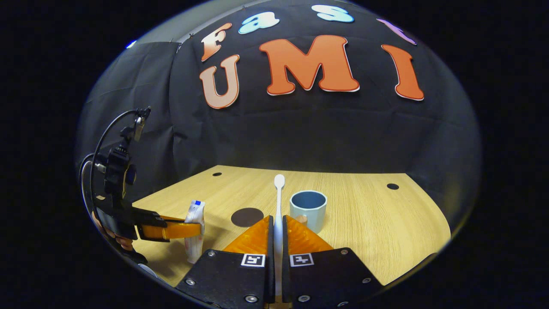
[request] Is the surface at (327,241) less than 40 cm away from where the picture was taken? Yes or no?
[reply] Yes.
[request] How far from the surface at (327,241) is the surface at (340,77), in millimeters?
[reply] 536 mm.
